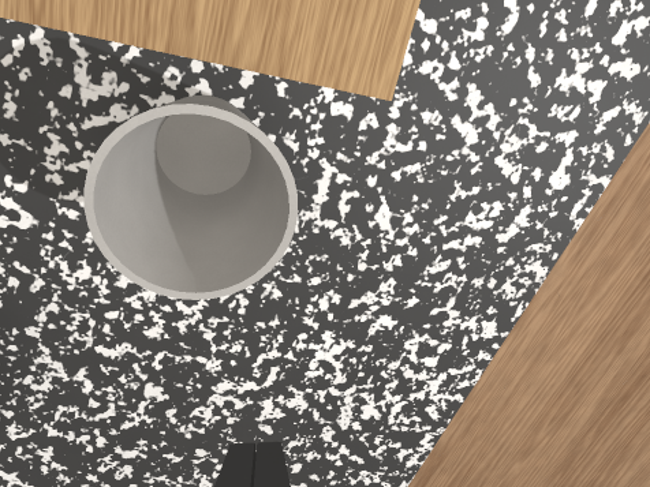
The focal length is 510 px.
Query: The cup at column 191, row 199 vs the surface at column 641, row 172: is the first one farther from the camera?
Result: nope
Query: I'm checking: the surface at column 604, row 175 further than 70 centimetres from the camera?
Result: nope
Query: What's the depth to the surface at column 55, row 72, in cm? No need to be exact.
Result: I'd estimate 21 centimetres.
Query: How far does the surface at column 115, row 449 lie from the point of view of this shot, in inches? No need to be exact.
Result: I'd estimate 12 inches.
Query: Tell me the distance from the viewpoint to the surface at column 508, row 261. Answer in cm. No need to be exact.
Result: Estimated at 30 centimetres.
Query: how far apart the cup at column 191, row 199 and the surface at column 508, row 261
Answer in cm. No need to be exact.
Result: ~18 centimetres
